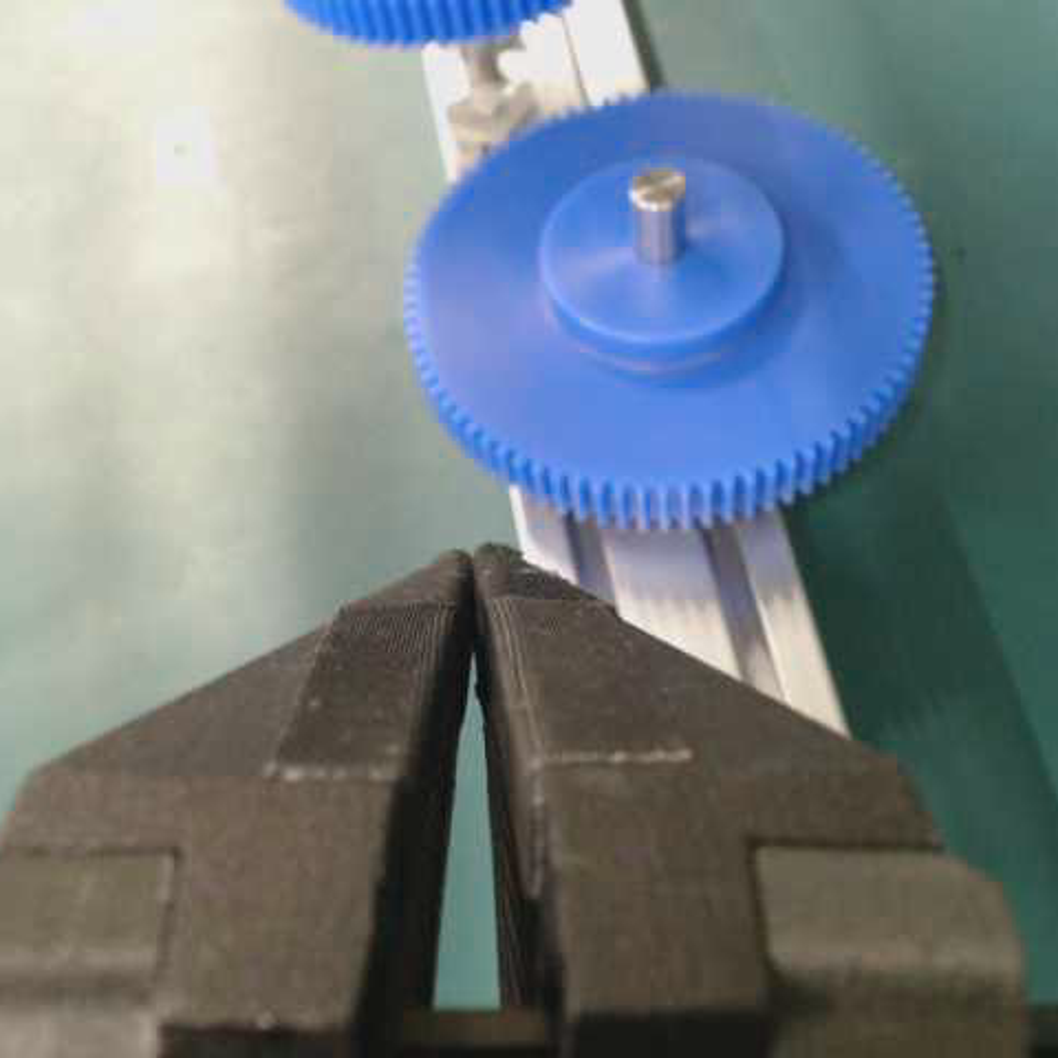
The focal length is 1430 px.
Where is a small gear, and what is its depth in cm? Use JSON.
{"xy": [673, 292], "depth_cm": 31.1}
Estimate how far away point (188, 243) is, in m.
0.417
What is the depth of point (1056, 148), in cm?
38.9
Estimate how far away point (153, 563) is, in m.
0.363
